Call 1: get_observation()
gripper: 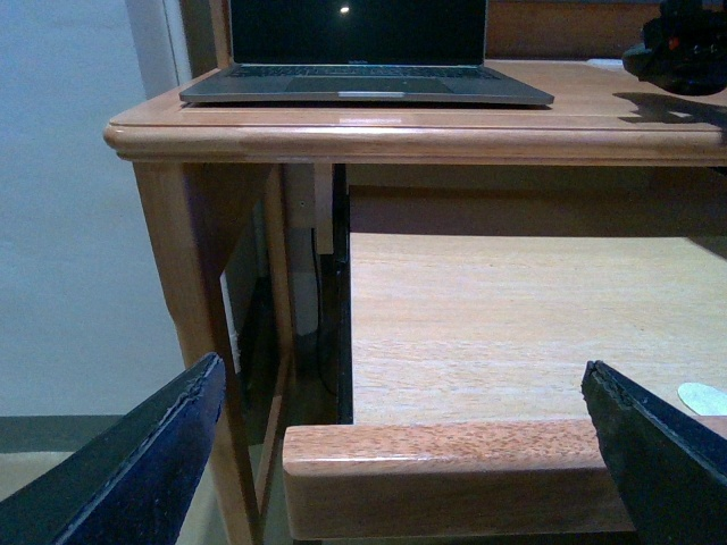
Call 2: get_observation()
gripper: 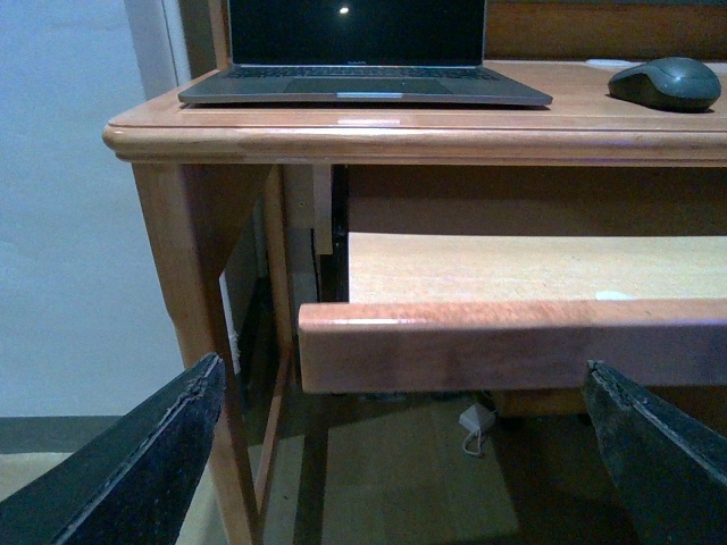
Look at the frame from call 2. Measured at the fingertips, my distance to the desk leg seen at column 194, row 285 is 0.300 m.
